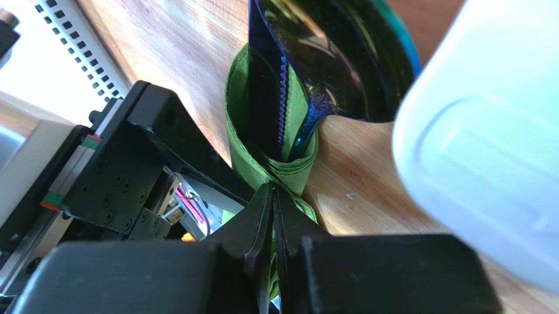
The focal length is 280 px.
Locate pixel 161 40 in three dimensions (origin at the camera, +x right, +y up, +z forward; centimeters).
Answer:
(-6.9, 6.9, 16.8)

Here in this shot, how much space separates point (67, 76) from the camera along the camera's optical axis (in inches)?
11.51

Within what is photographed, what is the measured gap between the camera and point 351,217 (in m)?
0.121

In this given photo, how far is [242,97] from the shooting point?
0.372 feet

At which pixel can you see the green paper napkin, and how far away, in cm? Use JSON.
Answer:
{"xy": [239, 124], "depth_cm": 12.5}

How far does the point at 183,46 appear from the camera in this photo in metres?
0.145

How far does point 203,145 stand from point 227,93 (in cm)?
4.2

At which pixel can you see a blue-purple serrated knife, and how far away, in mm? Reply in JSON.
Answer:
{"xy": [267, 98], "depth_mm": 103}

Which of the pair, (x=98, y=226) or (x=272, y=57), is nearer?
(x=272, y=57)

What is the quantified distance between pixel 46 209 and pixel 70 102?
10.09 inches

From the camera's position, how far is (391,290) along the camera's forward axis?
3.0cm

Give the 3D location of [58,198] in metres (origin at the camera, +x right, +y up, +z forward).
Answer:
(-0.078, -0.015, 0.100)

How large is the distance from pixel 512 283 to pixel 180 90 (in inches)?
7.86

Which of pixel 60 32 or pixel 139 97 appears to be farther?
pixel 60 32

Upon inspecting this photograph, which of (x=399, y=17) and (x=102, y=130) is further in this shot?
(x=102, y=130)

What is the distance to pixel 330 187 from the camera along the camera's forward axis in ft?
0.391

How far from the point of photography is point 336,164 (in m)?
0.104

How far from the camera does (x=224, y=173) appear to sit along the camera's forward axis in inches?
5.99

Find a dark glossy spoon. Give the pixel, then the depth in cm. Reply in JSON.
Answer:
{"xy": [328, 59], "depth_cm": 6.7}

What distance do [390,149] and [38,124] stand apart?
0.372ft
